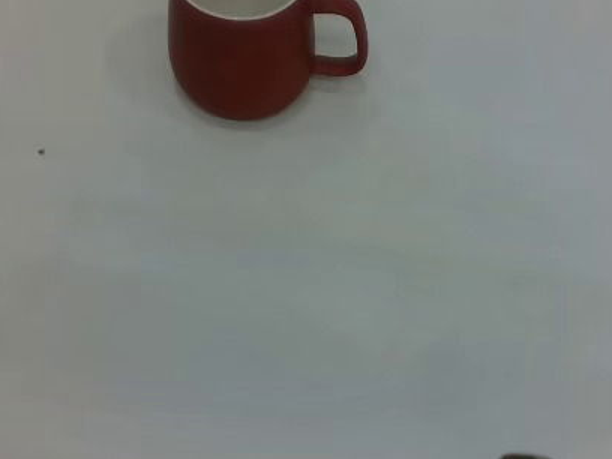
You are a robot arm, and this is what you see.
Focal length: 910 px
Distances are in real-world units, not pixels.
> Measure the spot at pixel (254, 204) to the spot at pixel (395, 270), straight line.
8.9 centimeters
> what is distance of the spot at pixel (464, 126) to the camera
55.2 centimeters
> Which is nearer to the camera, would you say: the spot at pixel (431, 3) or the spot at pixel (426, 336)?
the spot at pixel (426, 336)
